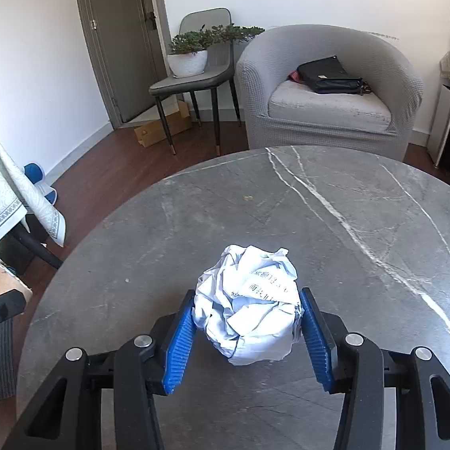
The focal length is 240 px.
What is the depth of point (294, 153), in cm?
25.6
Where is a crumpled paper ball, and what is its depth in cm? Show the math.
Position in the image: (248, 304)
Endpoints: (193, 301), (304, 310)
Size in the image = sqrt((304 - 193)^2 + (310 - 301)^2) = 111 px
True size ≈ 4.9 cm
Distance = focal length * true size / size in the image = 240 * 4.9 / 111 = 10.6 cm
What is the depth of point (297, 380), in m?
0.11
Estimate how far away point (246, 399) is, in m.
0.11
